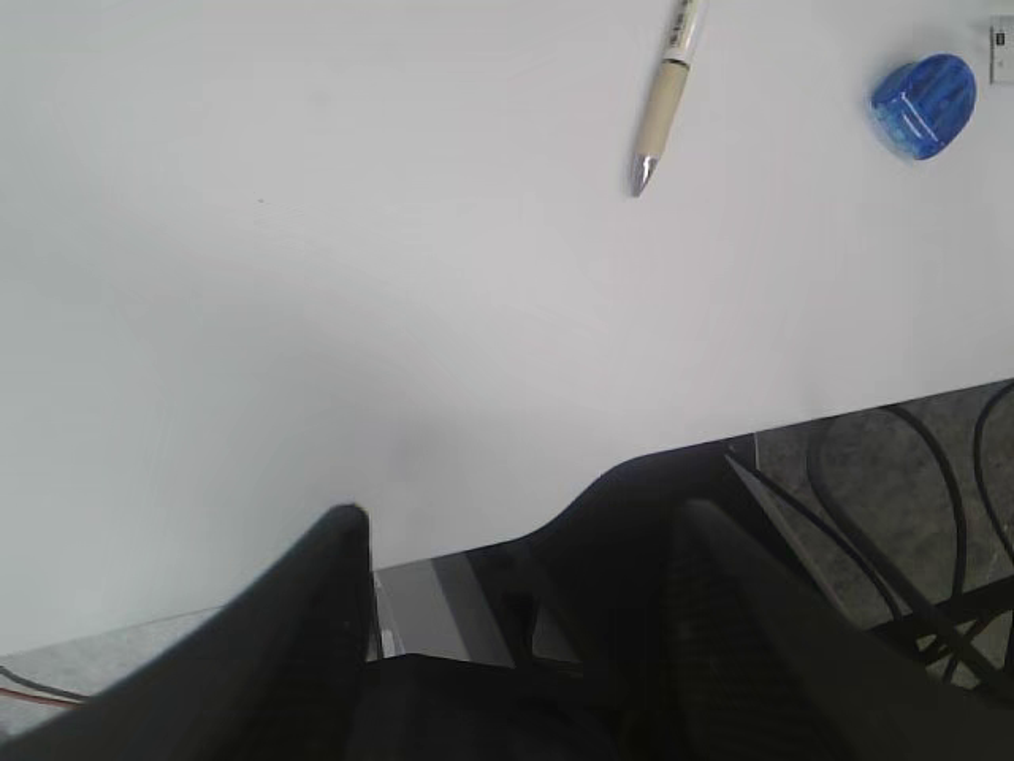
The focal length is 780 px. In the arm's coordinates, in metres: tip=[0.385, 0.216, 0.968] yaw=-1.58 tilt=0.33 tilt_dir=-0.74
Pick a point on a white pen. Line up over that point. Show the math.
White pen: pixel (667, 87)
Going straight down, the gripper lands at: (406, 371)
Offset right in the picture ≈ 0.105 m
Offset up in the picture ≈ 0.115 m
Picture right, in the arm's axes = (cos(yaw), sin(yaw)) = (cos(-1.58), sin(-1.58)) = (-0.009, -1.000)
Picture up, in the arm's axes = (-sin(yaw), cos(yaw)) = (1.000, -0.009)
Move = offset right × picture right + offset up × picture up = 0.105 × (-0.009, -1.000) + 0.115 × (1.000, -0.009) = (0.114, -0.106) m
Goal = tip + move = (0.385, 0.216) + (0.114, -0.106) = (0.499, 0.110) m
Length of the move = √(0.114² + (-0.106)²) = 0.156 m
Lined up to begin with (within 0.02 m)? 0.156 ≥ 0.02, so no
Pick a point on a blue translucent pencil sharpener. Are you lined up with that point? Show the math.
Blue translucent pencil sharpener: pixel (924, 103)
Going straight down, the gripper lands at: (406, 371)
Offset right in the picture ≈ 0.219 m
Offset up in the picture ≈ 0.113 m
Picture right, in the arm's axes = (cos(yaw), sin(yaw)) = (cos(-1.58), sin(-1.58)) = (-0.009, -1.000)
Picture up, in the arm's axes = (-sin(yaw), cos(yaw)) = (1.000, -0.009)
Move = offset right × picture right + offset up × picture up = 0.219 × (-0.009, -1.000) + 0.113 × (1.000, -0.009) = (0.111, -0.220) m
Goal = tip + move = (0.385, 0.216) + (0.111, -0.220) = (0.496, -0.004) m
Length of the move = √(0.111² + (-0.220)²) = 0.246 m
Lined up (within 0.02 m)? 0.246 ≥ 0.02, so no
